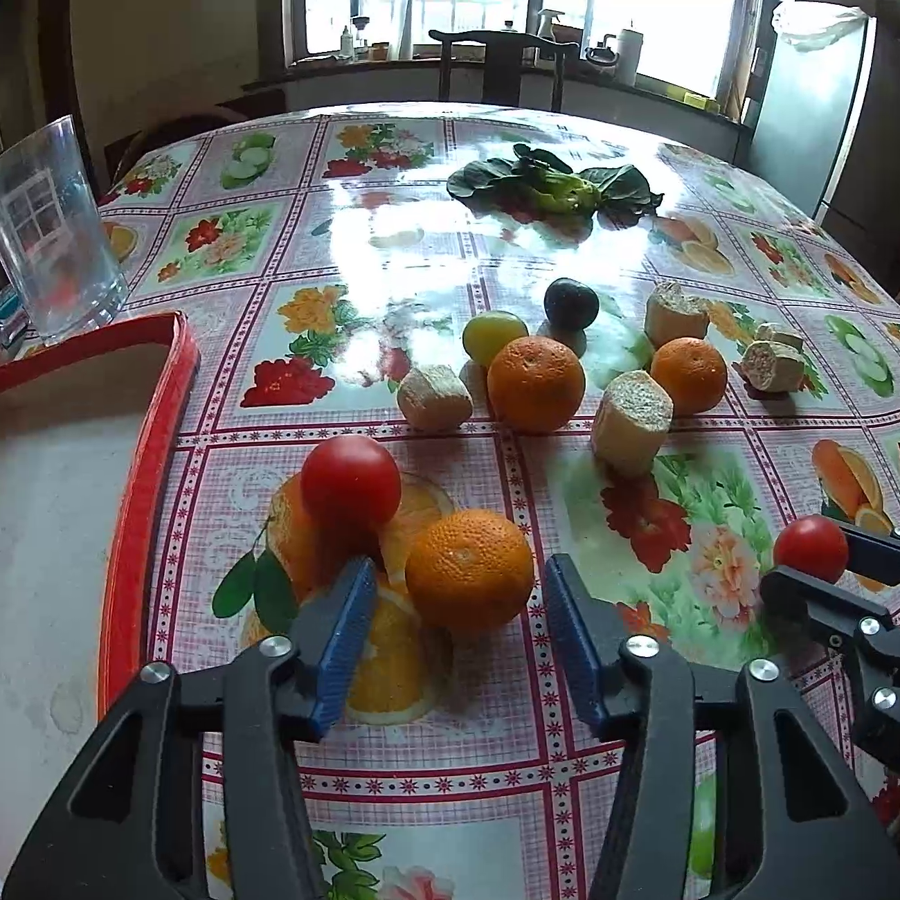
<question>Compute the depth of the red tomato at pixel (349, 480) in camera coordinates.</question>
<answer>118 millimeters.</answer>
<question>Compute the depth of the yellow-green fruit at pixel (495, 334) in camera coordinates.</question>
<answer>166 millimeters.</answer>
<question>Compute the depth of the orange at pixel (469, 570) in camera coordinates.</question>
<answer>102 millimeters.</answer>
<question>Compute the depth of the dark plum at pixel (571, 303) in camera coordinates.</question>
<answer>189 millimeters.</answer>
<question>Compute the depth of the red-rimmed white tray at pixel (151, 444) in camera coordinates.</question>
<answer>121 millimeters.</answer>
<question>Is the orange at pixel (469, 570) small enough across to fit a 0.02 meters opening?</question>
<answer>No.</answer>
